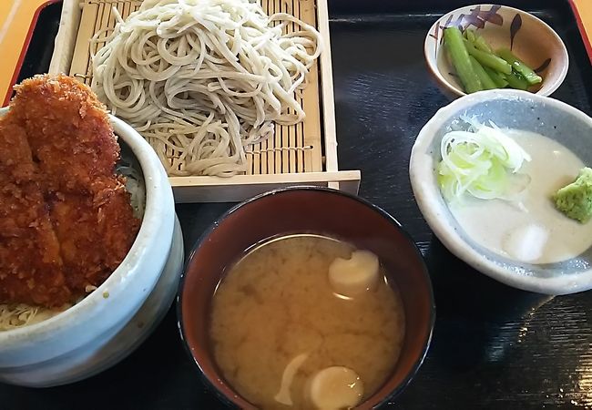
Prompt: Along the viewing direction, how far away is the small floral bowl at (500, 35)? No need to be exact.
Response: The depth is 59 centimeters.

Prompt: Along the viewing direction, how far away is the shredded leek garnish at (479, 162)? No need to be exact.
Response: The depth is 49 centimeters.

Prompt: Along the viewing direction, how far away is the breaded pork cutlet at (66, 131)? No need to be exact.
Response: The depth is 44 centimeters.

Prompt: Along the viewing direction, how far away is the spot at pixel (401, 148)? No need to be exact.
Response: The depth is 55 centimeters.

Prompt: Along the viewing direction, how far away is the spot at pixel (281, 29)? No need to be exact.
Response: The depth is 58 centimeters.

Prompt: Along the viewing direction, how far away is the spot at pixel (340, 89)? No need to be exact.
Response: The depth is 58 centimeters.

